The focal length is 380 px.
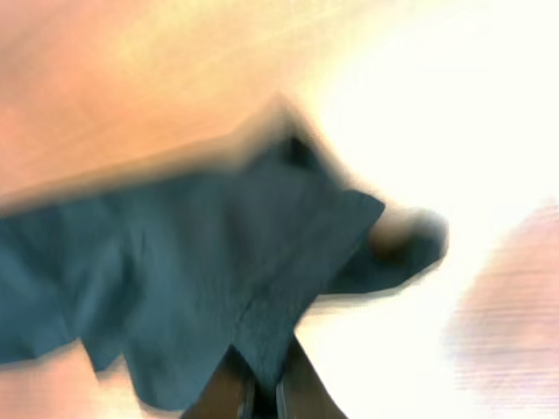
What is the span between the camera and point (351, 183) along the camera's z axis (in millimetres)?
324

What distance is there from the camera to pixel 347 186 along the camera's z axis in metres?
0.33

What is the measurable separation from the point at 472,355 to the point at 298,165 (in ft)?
0.67

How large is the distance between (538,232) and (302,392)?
0.27 meters

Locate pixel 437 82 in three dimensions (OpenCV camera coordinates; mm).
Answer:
(121, -98, 294)

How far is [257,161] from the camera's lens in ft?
1.17

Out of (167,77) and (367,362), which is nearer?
(367,362)

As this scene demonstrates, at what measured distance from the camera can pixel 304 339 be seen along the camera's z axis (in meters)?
0.35

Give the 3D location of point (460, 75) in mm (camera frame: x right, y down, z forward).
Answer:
(136, -101, 287)

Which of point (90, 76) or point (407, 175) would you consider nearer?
point (407, 175)

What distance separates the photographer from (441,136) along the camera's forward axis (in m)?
0.29

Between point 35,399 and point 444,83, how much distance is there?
641 mm

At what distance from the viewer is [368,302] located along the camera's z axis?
12.63 inches

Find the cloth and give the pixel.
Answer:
(163, 279)

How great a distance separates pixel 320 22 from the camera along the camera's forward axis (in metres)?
0.33

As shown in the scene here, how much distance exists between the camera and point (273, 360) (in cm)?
7.3

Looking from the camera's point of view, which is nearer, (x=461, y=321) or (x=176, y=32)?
(x=461, y=321)

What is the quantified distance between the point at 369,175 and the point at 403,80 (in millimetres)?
79
